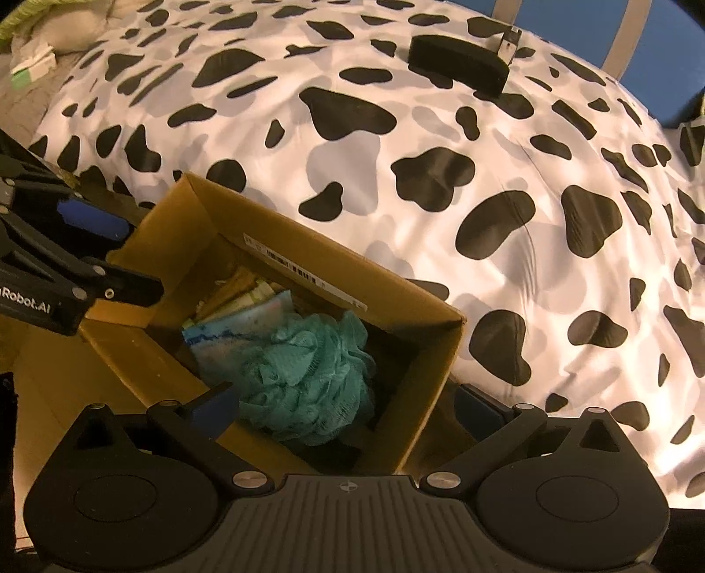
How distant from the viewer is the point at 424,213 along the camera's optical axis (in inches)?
10.21

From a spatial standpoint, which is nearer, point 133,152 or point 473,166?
point 473,166

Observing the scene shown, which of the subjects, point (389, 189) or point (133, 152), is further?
point (133, 152)

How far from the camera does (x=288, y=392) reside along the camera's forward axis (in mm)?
232

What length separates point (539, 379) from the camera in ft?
0.826

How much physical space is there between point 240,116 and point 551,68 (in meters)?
0.483

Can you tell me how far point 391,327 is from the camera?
267 millimetres

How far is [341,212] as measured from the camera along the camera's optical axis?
0.270 metres

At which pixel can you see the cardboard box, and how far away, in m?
[423,309], 0.218 m

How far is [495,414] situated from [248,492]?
0.264 feet

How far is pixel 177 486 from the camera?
51 mm

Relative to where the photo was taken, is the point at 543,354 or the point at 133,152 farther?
the point at 133,152

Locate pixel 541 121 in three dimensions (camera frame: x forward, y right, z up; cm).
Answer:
(29.9, 23.0, 22.0)

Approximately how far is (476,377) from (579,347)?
9.9 centimetres

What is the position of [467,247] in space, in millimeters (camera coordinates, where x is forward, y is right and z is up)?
(253, 97, 48)

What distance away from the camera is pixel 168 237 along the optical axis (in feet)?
0.868

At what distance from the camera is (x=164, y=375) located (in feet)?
0.753

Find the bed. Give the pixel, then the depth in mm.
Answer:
[397, 132], 281 mm

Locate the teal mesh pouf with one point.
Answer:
(308,374)

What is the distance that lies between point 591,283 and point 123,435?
315 mm
